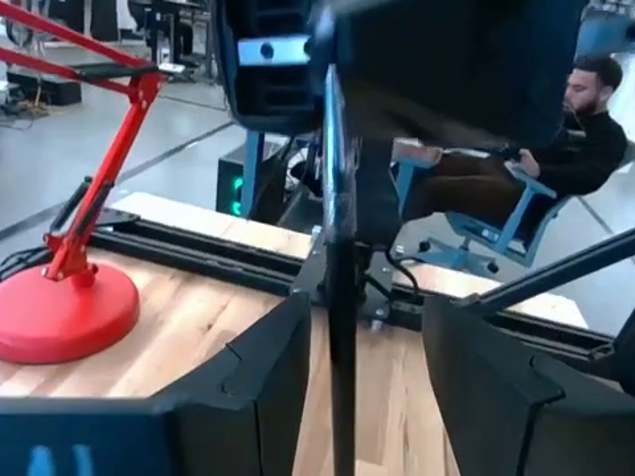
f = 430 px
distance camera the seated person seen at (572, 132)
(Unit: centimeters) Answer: Roughly 133.5 cm.
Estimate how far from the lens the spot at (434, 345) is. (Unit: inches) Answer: I'd say 3.8 in.
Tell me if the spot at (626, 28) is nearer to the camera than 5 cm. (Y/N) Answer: N
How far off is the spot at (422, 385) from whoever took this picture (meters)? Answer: Roughly 0.459 m.
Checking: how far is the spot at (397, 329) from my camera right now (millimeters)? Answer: I'd say 537 mm.
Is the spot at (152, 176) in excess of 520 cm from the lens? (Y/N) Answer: N
